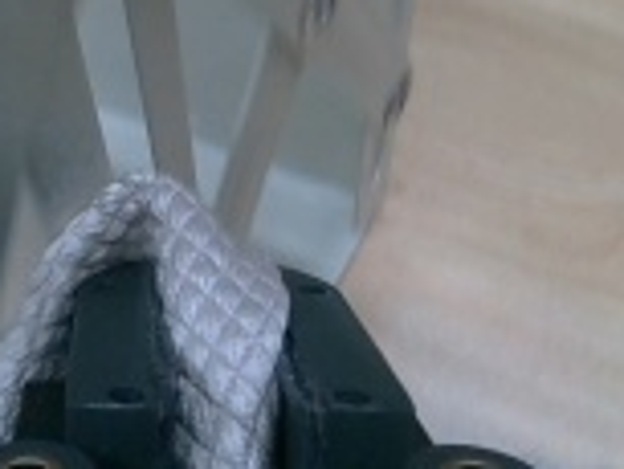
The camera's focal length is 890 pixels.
**distance camera the spot at (352, 373)
(Unit: centimeters)**
Approximately 8.5 centimetres.

**Give me the depth of the spot at (258, 381). (Unit: centimeters)**
Looks like 8.9 centimetres.

**How much further away from here is the spot at (560, 336) than the spot at (197, 413)? (Unit: centimeters)**
The spot at (560, 336) is farther by 11.3 centimetres.

**Report the point-to-point distance between the spot at (283, 291) and the spot at (258, 381). (Unit: centimeters)**
My estimate is 1.4 centimetres.

**Tell me: the spot at (283, 291) or the spot at (434, 210), which is nearer the camera?**
Looks like the spot at (283, 291).

